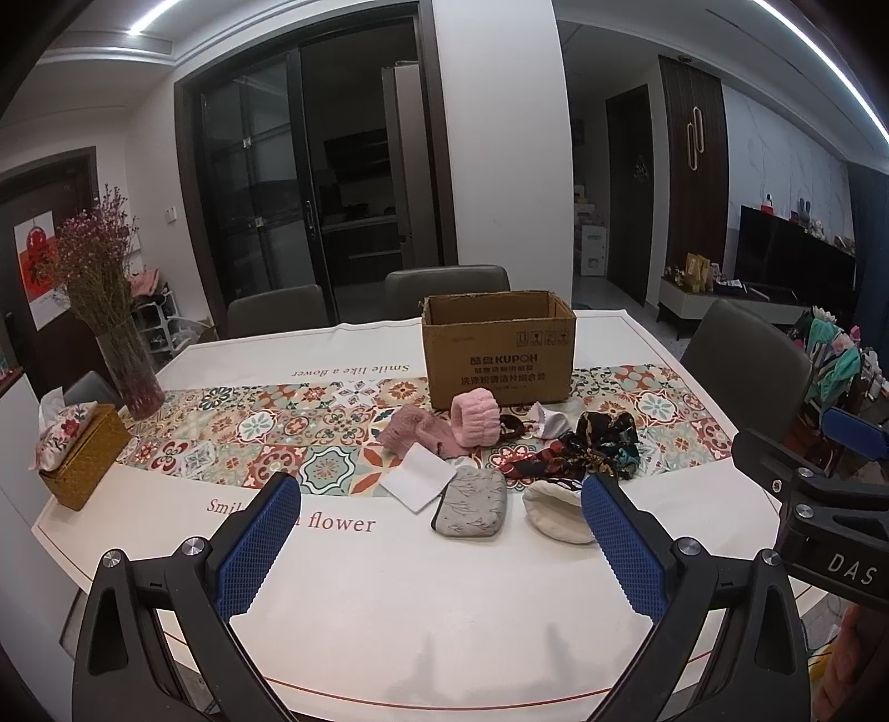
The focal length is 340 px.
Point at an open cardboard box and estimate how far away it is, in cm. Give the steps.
Position in the image: (498, 350)
Edge pixels: (424, 353), (574, 344)
Size in pixels = √((574 - 424)² + (353 - 344)²) = 150 px
True size ≈ 23.2 cm
Distance = focal length × true size / size in pixels = 340 × 23.2 / 150 = 52.6 cm
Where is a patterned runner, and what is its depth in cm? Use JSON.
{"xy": [250, 439], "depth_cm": 54.4}
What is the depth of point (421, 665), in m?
0.240
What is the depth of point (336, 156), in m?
3.092
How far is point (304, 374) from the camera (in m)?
0.727
